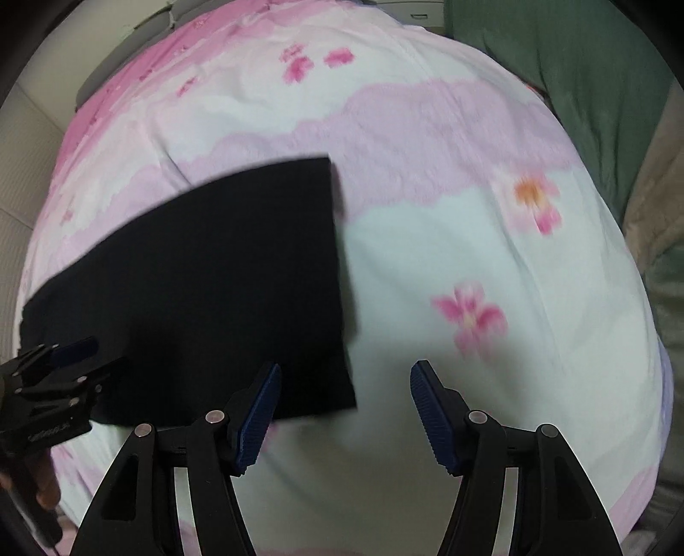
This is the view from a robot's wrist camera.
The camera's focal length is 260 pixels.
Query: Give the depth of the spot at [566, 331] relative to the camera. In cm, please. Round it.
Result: Depth: 12 centimeters.
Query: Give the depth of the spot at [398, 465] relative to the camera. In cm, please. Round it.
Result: Depth: 13 centimeters.
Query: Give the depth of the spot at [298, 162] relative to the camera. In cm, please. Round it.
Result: Depth: 19 centimeters.
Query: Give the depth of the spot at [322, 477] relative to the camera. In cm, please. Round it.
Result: Depth: 14 centimeters.
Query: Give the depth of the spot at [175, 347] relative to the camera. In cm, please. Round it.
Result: Depth: 16 centimeters.
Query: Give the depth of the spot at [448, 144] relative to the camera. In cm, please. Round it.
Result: Depth: 17 centimeters.
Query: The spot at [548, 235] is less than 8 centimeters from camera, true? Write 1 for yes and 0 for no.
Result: 0
